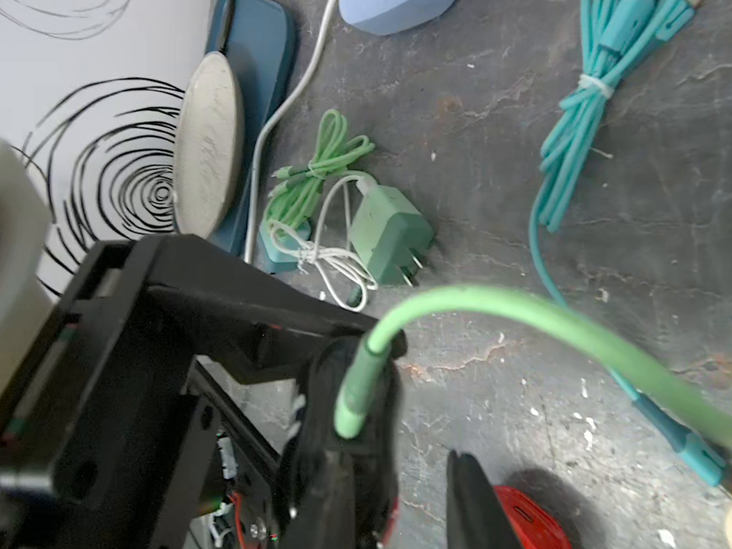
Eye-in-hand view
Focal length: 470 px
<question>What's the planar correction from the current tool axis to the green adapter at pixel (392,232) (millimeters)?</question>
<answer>It's 6 mm to the left and 42 mm down in the gripper's frame.</answer>
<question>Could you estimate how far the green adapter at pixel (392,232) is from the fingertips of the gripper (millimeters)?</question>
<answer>177 mm in a straight line.</answer>
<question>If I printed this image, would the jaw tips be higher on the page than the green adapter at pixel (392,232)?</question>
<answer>No.</answer>
